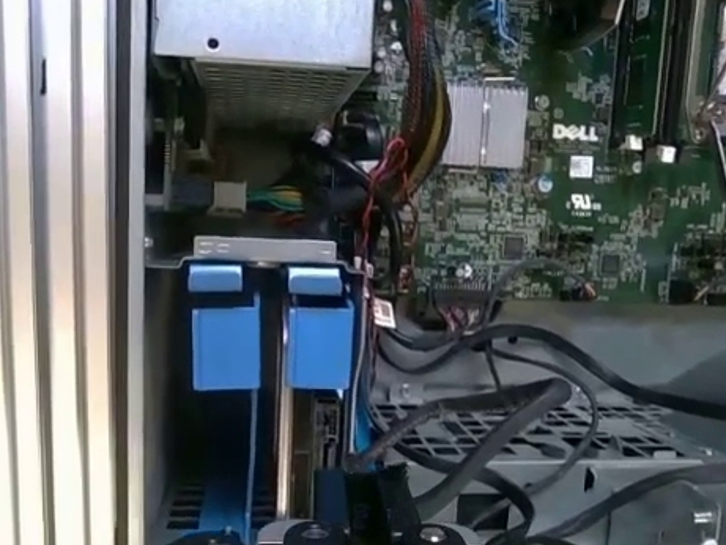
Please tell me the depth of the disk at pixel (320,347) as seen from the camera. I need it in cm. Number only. 19.6
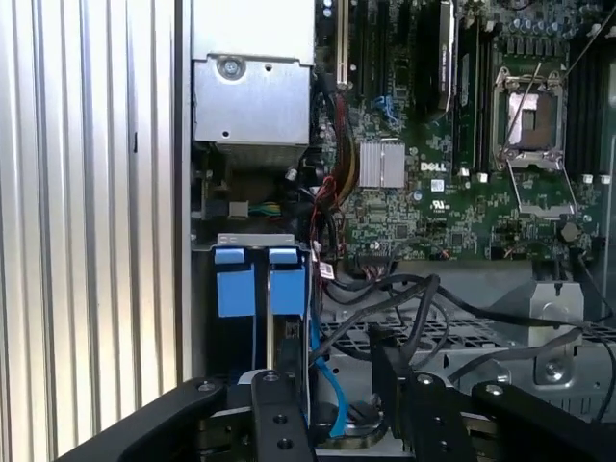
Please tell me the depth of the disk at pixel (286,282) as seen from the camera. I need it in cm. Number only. 22.3
